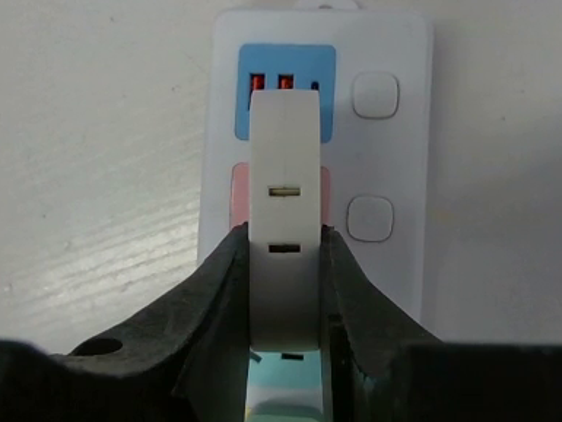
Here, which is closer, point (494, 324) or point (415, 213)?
point (415, 213)

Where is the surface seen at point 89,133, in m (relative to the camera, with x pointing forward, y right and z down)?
(0.238, -0.079, -0.032)

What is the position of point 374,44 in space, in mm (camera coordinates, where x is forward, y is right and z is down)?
(192, 32, -57)

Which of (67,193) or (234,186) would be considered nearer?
(234,186)

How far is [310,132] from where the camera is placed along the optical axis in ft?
0.439

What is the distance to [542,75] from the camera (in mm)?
212

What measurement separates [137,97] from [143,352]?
176 mm

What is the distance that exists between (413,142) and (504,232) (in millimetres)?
56

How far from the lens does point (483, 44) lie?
0.215 meters

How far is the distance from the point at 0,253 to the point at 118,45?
99 mm

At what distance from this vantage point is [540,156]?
212 millimetres

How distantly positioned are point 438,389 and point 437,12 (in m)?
0.206

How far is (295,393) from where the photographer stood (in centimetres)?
19.5

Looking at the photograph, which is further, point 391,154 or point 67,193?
point 67,193

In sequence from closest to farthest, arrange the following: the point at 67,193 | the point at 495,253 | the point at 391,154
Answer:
the point at 391,154 → the point at 495,253 → the point at 67,193

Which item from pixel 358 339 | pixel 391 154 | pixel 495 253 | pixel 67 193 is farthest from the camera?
pixel 67 193

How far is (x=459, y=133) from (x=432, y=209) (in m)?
0.031

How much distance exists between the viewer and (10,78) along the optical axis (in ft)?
0.799

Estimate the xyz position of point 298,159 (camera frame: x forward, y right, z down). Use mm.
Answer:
(133, 4, -12)

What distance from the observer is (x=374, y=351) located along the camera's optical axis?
7.6cm

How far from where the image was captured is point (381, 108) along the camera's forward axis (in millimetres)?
191

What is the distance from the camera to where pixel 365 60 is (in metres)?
0.192

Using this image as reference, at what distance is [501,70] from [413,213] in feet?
0.234
